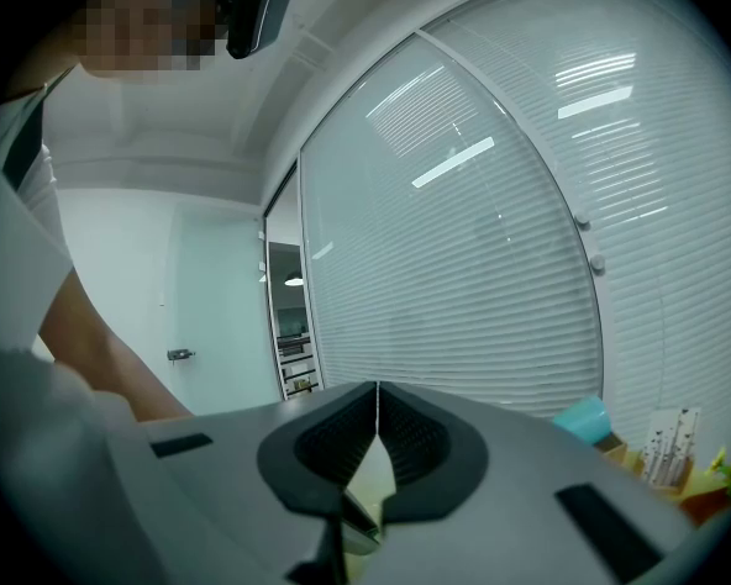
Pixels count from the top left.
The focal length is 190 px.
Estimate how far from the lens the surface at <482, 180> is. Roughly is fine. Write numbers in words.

fifteen inches

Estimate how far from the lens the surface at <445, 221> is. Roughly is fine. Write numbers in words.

eighteen inches

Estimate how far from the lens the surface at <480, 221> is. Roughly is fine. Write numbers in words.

fifteen inches

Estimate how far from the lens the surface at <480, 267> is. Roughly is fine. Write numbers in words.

sixteen inches

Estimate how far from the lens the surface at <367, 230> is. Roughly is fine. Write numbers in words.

twenty-six inches

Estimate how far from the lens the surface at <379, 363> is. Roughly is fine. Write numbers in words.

twenty-five inches

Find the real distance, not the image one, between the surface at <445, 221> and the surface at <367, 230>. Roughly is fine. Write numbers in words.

eleven inches

